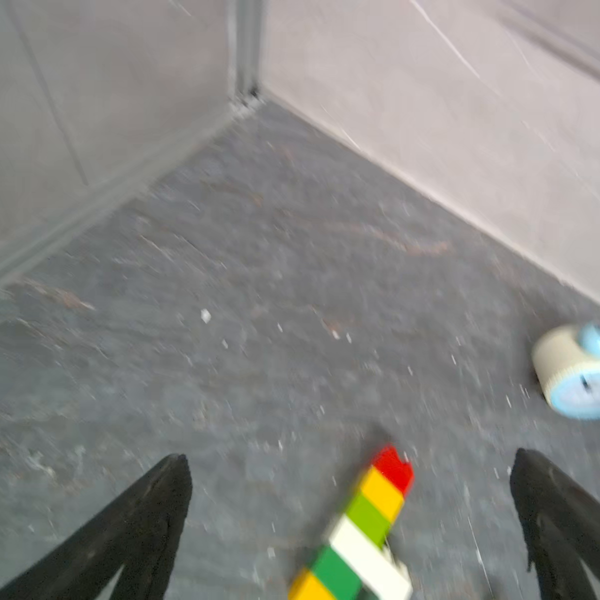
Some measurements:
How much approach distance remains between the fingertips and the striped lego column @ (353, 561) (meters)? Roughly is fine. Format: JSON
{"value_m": 0.07}
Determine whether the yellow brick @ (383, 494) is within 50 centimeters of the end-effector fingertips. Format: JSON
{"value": true}
